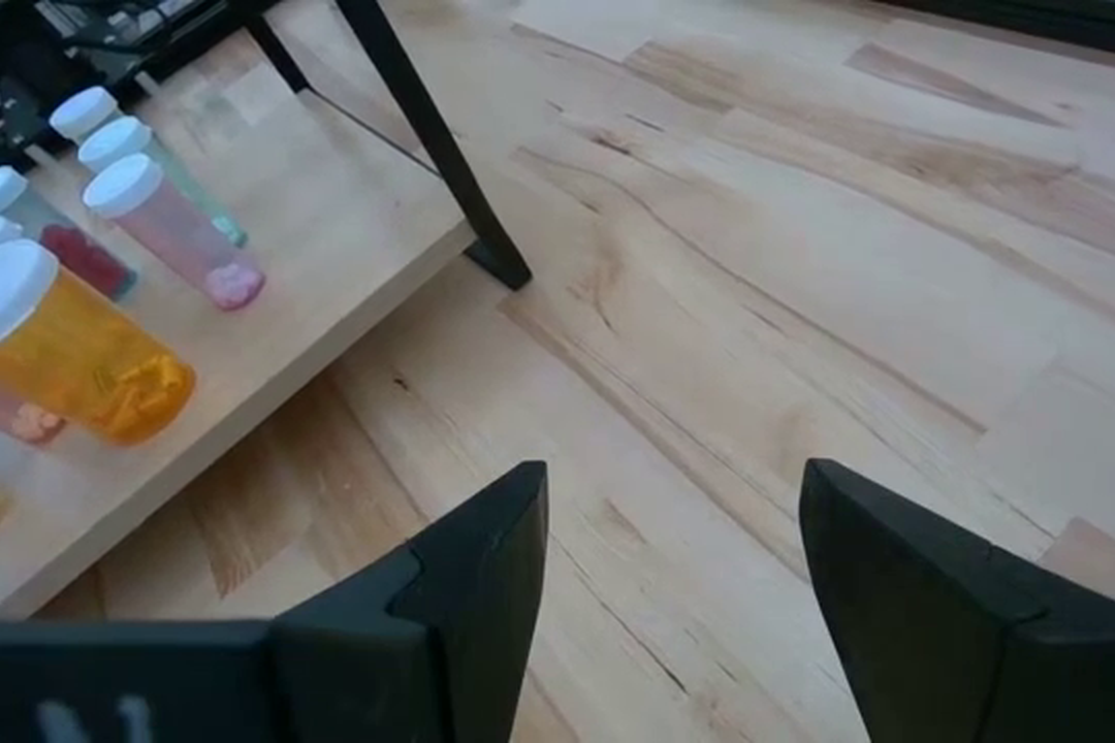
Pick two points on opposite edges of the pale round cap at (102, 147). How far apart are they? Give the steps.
Real span ≈ 2.9 cm
Edges: (79, 160), (145, 126)
Span in pixels = √((145 − 79)² + (160 − 126)²) = 74 px
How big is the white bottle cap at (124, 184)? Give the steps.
Real span ≈ 2.6 cm
Edges: (97, 212), (150, 159)
Span in pixels = √((150 − 97)² + (212 − 159)²) = 75 px
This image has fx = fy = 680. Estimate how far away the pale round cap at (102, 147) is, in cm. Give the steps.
Depth = focal length × real span ÷ span in pixels = 680 × 2.9 ÷ 74 = 26.6 cm
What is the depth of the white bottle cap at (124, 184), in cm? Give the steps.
Depth = focal length × real span ÷ span in pixels = 680 × 2.6 ÷ 75 = 23.6 cm
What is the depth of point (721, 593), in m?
0.198
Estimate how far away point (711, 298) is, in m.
0.261
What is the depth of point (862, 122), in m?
0.291
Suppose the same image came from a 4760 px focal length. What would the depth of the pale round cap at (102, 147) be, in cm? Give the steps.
Depth = focal length × real span ÷ span in pixels = 4760 × 2.9 ÷ 74 = 186.5 cm
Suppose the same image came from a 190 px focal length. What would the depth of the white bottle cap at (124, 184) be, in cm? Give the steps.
Depth = focal length × real span ÷ span in pixels = 190 × 2.6 ÷ 75 = 6.6 cm
